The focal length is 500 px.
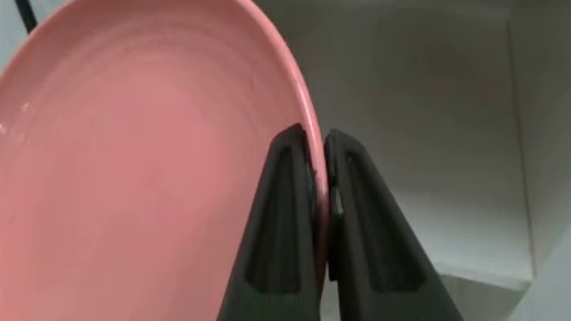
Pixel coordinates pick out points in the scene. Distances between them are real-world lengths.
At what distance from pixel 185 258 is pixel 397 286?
0.273 ft

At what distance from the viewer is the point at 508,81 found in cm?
62.2

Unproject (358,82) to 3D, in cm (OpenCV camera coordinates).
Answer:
(9.3, -9.9, 63.5)

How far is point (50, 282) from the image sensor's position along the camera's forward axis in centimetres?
17.2

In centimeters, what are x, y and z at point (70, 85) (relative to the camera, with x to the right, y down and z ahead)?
(-7.8, -2.7, 17.7)

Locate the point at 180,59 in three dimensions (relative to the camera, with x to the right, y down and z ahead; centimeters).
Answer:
(-3.3, -3.2, 15.6)

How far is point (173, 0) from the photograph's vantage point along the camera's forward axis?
0.15 m

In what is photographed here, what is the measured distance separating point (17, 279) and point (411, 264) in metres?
0.15

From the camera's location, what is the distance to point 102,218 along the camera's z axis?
168 mm

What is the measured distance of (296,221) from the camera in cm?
9.0

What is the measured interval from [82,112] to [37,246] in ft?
0.17

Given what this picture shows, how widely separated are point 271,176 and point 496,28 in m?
0.70

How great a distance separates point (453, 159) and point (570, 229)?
0.17m

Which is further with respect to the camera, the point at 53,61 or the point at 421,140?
the point at 421,140

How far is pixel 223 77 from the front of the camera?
0.479ft

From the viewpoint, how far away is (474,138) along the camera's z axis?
555 mm

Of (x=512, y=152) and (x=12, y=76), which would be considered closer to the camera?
(x=12, y=76)

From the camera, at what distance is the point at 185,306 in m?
0.14

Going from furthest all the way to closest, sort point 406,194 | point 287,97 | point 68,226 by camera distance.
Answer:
1. point 406,194
2. point 68,226
3. point 287,97

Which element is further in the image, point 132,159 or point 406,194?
point 406,194

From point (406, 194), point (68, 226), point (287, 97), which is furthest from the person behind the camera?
point (406, 194)

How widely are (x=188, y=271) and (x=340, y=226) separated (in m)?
0.07

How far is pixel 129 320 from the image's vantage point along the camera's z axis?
154 mm
